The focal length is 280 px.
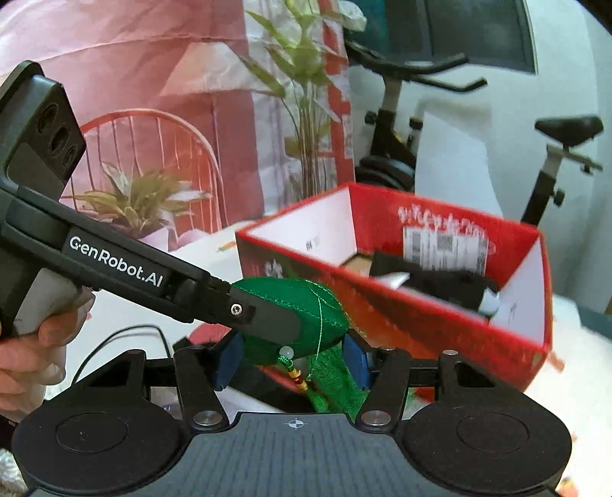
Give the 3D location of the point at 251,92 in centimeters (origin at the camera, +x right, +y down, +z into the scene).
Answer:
(-9.4, -41.0, 57.4)

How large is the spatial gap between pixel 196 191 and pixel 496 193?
1.06 meters

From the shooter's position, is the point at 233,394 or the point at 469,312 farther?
the point at 469,312

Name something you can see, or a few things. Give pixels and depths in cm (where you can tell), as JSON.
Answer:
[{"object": "potted plant", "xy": [134, 203], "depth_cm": 48.0}, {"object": "taller green plant", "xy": [302, 95], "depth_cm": 67.8}, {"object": "red wire chair", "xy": [152, 148]}, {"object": "black exercise bike", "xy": [386, 135], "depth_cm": 89.0}]

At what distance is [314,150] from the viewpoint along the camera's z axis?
0.78 meters

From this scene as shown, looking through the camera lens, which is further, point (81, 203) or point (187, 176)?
point (187, 176)

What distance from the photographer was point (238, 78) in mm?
534

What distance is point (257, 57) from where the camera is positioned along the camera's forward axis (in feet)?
1.78

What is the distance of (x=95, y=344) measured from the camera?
339 mm

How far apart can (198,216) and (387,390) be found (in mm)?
596

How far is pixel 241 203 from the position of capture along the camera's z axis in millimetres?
671

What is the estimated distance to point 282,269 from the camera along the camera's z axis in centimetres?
27.0

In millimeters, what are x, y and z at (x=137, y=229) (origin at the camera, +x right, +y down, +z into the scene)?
(-304, -76, 503)

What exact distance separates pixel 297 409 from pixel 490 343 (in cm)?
17.9

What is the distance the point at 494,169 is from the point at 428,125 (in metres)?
0.35

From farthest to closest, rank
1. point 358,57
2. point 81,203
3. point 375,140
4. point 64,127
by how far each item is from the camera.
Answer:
point 375,140, point 358,57, point 81,203, point 64,127

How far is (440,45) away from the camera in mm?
862

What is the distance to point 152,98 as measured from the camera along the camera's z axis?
1.392ft
